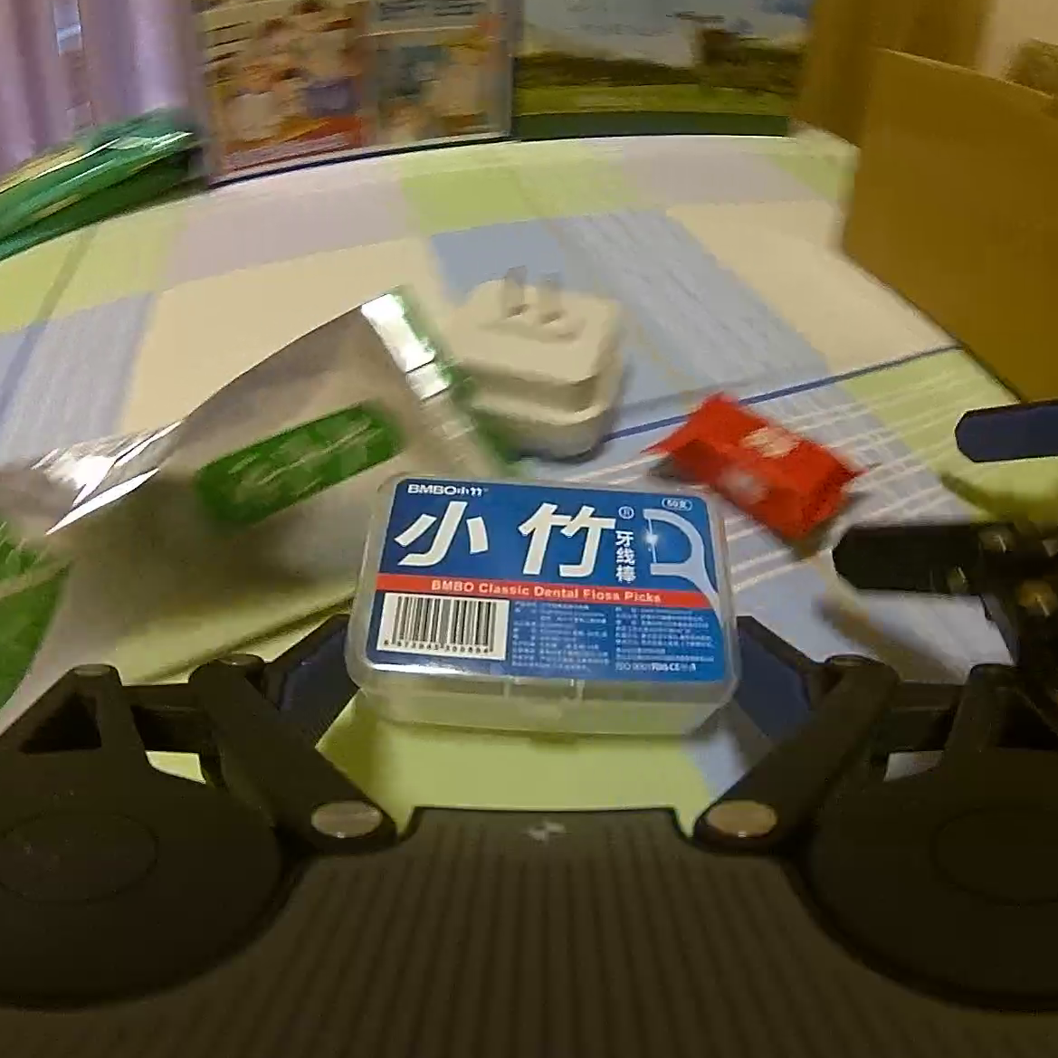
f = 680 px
1. From the camera's view, would pushing the red wrapper on its left side make it slide toward the plug adapter?
no
2. If the column index for the red wrapper were accidentally copied from the plug adapter, would it be too small or too large, with columns numbered left to right?
too small
